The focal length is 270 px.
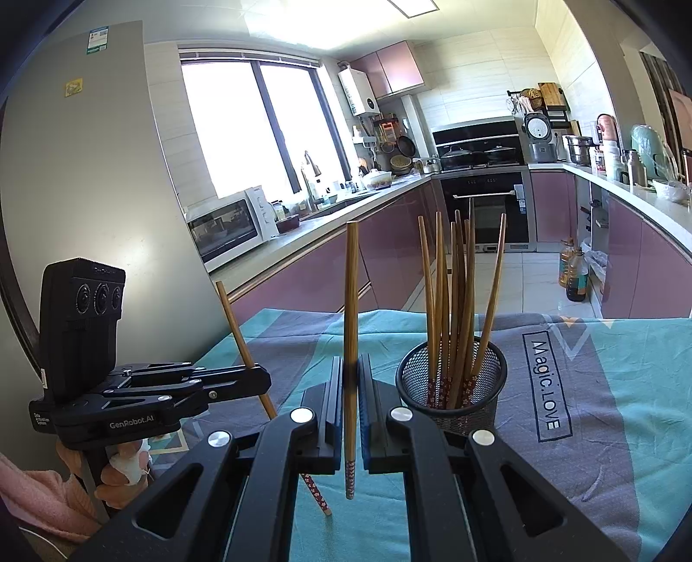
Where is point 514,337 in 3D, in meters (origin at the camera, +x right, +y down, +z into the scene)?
(0.218, 0.052, 0.296)

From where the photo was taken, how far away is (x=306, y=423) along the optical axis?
0.073 metres

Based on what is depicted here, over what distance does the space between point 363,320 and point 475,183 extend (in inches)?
82.93

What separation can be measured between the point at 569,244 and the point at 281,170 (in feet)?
6.924

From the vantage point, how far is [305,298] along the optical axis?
0.973 meters

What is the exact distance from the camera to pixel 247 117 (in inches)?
55.53

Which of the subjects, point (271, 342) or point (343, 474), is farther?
point (271, 342)

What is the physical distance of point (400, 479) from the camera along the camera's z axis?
0.643 ft

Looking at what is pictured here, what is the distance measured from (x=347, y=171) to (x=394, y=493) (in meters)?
2.535

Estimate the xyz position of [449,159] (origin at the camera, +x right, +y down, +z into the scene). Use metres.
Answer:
(0.938, -1.293, 2.096)

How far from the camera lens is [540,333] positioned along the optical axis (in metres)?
0.279

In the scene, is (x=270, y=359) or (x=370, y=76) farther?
(x=370, y=76)

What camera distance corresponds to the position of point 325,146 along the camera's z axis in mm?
2110

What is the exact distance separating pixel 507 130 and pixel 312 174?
6.305 feet

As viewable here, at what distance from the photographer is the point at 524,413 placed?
0.673 ft

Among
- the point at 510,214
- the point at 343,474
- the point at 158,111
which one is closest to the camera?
the point at 343,474

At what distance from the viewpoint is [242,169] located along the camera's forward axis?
1457 mm
